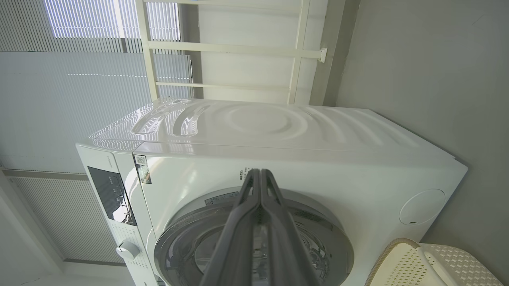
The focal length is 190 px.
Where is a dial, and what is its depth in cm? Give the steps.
Position in the image: (127, 250)
Opposite edges: (120, 243), (135, 257)
Apparent size = √((135 - 120)² + (257 - 243)²) = 21 px
Real size ≈ 5.3 cm
Distance = focal length · real size / apparent size = 190 · 5.3 / 21 = 48.0 cm
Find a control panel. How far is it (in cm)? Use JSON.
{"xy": [111, 194], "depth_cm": 41.3}
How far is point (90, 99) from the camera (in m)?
1.30
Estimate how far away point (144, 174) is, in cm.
38.1
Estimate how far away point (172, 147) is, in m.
0.40
